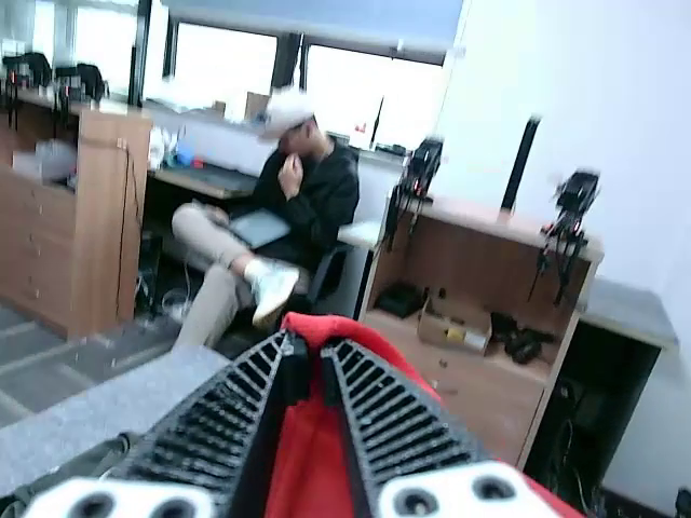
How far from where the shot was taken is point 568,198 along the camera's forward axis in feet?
3.345

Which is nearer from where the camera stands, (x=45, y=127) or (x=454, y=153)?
(x=454, y=153)

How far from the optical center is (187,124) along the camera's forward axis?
237.7cm

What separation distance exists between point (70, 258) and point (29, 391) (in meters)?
0.496

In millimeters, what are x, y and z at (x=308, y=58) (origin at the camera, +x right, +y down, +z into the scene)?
(-106, -836, 2123)

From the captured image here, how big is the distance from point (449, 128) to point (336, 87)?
542mm

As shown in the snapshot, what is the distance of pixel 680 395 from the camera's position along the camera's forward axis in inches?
56.28

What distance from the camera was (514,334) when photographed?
1.289 meters

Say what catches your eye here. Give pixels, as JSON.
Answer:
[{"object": "red cloth", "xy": [309, 453]}]

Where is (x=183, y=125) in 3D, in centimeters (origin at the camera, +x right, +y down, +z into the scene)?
(-72.7, -61.6, 239.0)

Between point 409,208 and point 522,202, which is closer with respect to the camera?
point 409,208

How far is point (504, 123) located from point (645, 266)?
0.657 meters

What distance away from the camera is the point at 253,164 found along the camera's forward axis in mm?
2248

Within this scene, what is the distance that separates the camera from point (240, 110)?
7.577ft

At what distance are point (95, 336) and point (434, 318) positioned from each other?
57.11 inches

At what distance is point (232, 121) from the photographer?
2.254 meters

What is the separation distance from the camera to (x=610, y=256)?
1.622 metres

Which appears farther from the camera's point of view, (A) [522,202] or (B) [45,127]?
(B) [45,127]
